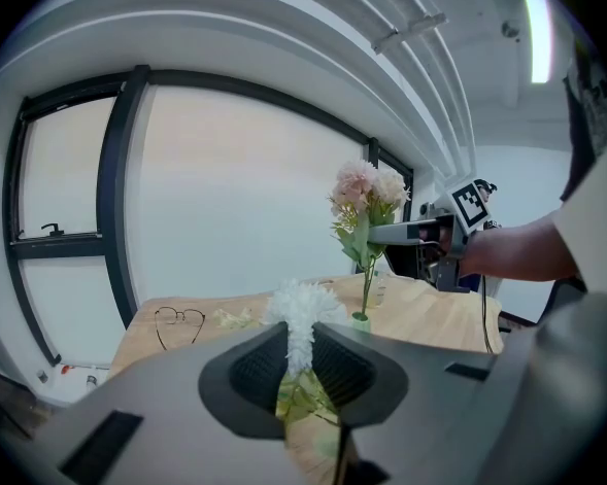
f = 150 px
Of the spot at column 208, row 335 and the small green vase at column 363, row 320, the one sitting further away is the spot at column 208, row 335.
Taking depth into account, the small green vase at column 363, row 320 and the spot at column 411, row 307 are 16.5in apart.
The distance from the camera to the spot at column 221, row 248 is 31.0in.
From the lens, the spot at column 174, row 345 is about 9.2in away.
In this image, the depth of the spot at column 163, row 255 is roughly 24.6in.
From the viewpoint, the spot at column 204, row 140 is farther than the spot at column 411, row 307 by approximately 5.2in.
distance from the spot at column 204, row 140 to the spot at column 174, row 345 is roughly 34.7in
Measured from the camera, the spot at column 396, row 296 is 23.3in away.
